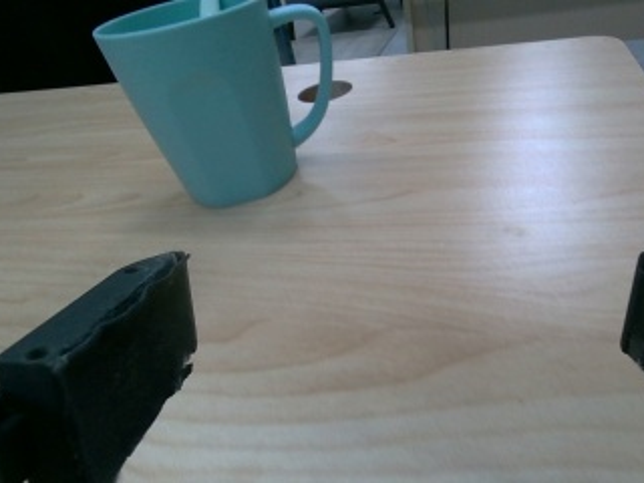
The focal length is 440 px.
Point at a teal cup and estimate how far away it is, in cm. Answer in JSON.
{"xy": [192, 61], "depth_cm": 20.1}
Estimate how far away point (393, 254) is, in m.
0.204
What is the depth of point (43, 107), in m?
0.499
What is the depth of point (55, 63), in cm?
126.8
